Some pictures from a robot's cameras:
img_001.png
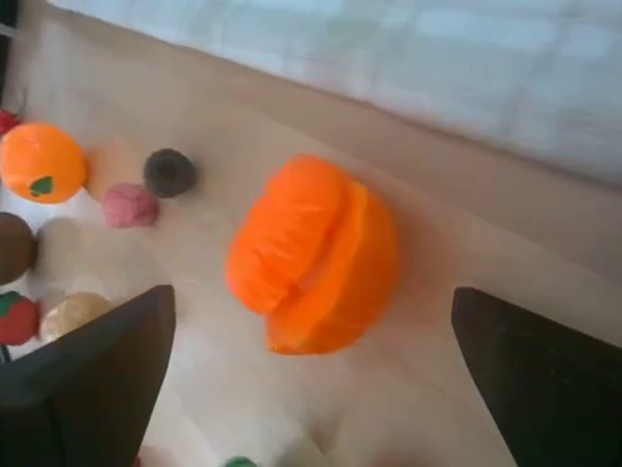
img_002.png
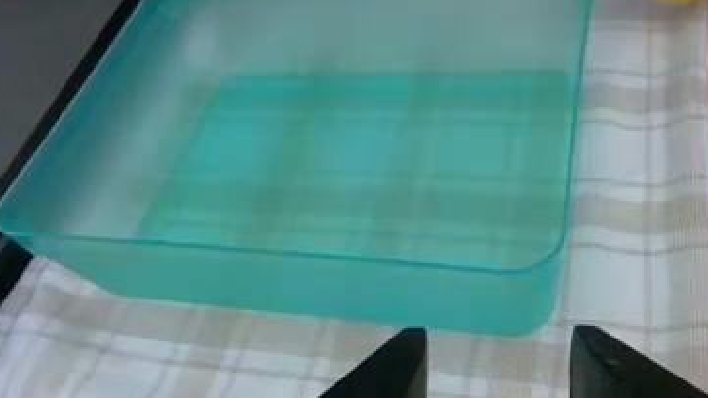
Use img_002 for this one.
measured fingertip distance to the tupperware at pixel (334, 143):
27 cm
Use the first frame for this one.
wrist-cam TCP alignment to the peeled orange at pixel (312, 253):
0 cm to the left, 1 cm up
